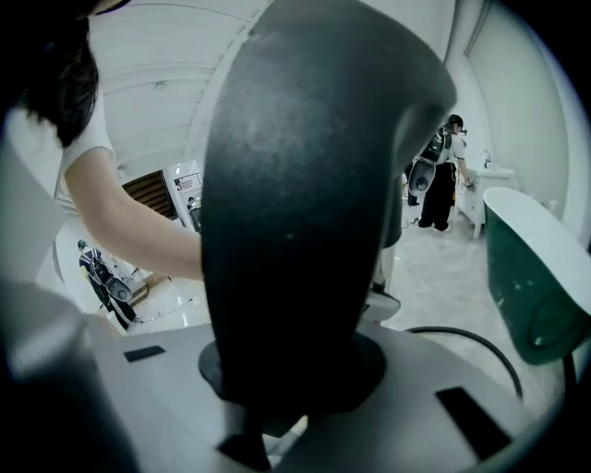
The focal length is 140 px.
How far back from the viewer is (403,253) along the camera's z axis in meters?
1.283

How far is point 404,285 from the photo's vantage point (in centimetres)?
94.5

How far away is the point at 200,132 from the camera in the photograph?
2.279 metres

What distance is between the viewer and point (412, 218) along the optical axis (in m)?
1.882

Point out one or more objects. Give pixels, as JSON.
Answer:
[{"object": "single black nozzle", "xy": [305, 212]}]

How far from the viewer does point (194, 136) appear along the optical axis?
2146 mm

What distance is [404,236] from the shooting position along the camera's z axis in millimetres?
1534

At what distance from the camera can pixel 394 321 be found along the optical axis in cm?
73.3

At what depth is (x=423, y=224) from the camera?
155.6 centimetres
